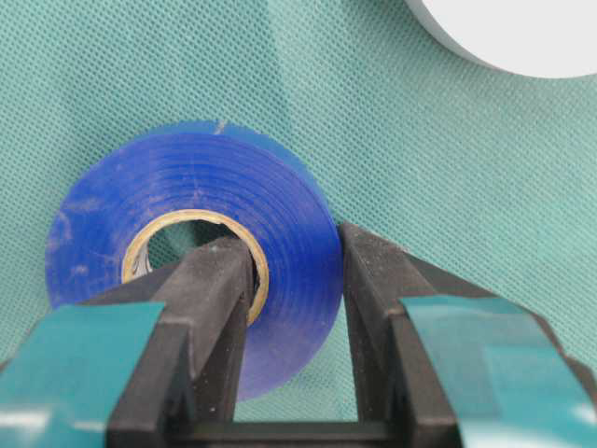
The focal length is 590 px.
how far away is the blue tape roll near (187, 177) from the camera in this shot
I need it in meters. around 0.131 m
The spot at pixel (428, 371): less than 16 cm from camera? yep
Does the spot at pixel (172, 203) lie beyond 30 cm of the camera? nope
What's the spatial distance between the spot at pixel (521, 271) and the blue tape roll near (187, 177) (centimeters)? around 9.7 cm
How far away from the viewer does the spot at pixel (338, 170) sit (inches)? around 6.2 in
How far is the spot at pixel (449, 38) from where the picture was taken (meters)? around 0.133 m
